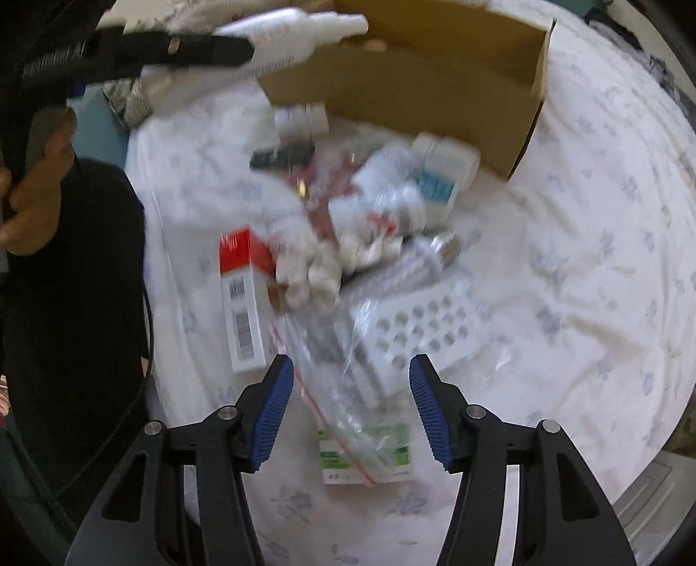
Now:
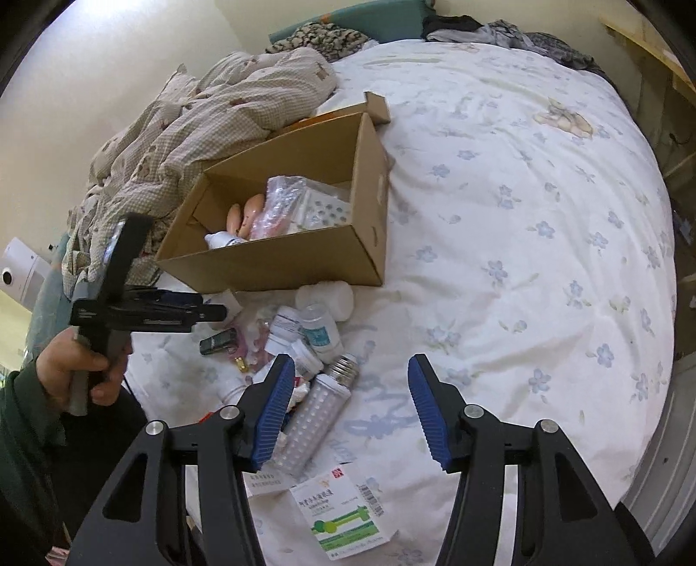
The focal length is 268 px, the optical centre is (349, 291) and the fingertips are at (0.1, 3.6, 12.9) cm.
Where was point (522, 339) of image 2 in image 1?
[609, 317]
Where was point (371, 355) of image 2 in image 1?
[474, 245]
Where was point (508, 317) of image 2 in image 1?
[605, 289]
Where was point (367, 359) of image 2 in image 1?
[468, 248]
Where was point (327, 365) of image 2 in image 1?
[427, 232]
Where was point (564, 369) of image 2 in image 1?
[622, 370]
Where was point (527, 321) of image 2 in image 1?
[617, 304]
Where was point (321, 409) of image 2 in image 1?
[407, 280]
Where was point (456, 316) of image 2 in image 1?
[569, 256]
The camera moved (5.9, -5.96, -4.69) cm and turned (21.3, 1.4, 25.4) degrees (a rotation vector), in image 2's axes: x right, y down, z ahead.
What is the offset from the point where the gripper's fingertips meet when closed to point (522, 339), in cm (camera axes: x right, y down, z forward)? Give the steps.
In image 1: (609, 317)
Lens distortion: too large to triangulate
Depth ≈ 18.9 cm
Right of the camera ≈ 14.6 cm
Down from the camera ≈ 4.1 cm
Offset = (right, down, depth) - fingertips = (14.6, 4.1, 18.9) - (0.1, 3.6, 12.9) = (14.5, 0.5, 6.0) cm
Between the fingers? no
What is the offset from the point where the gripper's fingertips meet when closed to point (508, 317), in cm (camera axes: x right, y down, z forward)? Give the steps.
In image 1: (605, 289)
Lens distortion: too large to triangulate
Depth ≈ 20.3 cm
Right of the camera ≈ 13.8 cm
Down from the camera ≈ 2.3 cm
Offset = (right, down, depth) - fingertips = (13.8, 2.3, 20.3) - (0.1, 3.6, 12.9) = (13.7, -1.3, 7.4) cm
Between the fingers? no
